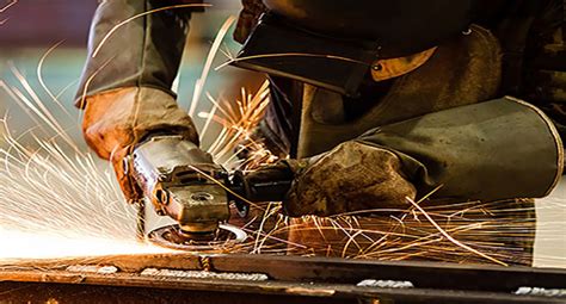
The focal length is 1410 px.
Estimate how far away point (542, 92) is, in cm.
189.5
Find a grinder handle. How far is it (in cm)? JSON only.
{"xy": [260, 186], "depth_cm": 177.7}
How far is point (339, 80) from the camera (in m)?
1.80
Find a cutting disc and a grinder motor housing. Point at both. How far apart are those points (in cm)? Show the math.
Cutting disc: pixel (198, 240), depth: about 170.4 cm
Grinder motor housing: pixel (180, 182), depth: about 173.2 cm
Gap in the image plane: about 7.3 cm
Depth gap = 173.2 - 170.4 = 2.8 cm
Straight-line distance = sqrt(gap in the image plane^2 + depth gap^2) = sqrt(7.3^2 + 2.8^2) = 7.8 cm
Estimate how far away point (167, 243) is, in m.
1.69
